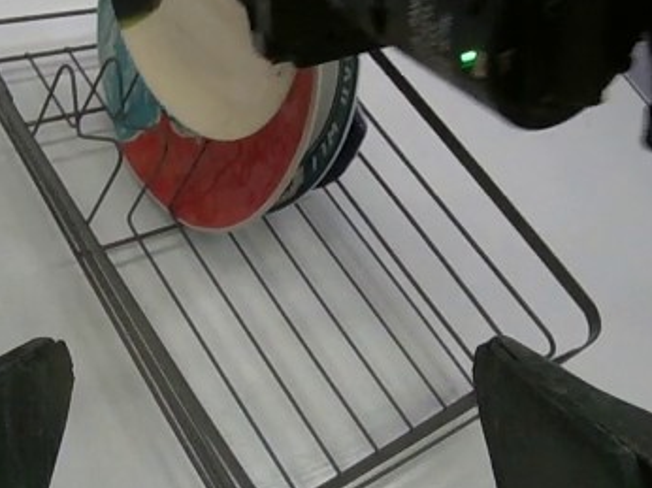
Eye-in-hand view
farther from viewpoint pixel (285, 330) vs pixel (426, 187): pixel (426, 187)
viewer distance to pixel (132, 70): 49cm
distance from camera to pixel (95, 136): 52cm
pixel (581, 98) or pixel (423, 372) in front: pixel (581, 98)
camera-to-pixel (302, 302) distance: 50cm
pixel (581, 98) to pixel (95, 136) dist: 40cm
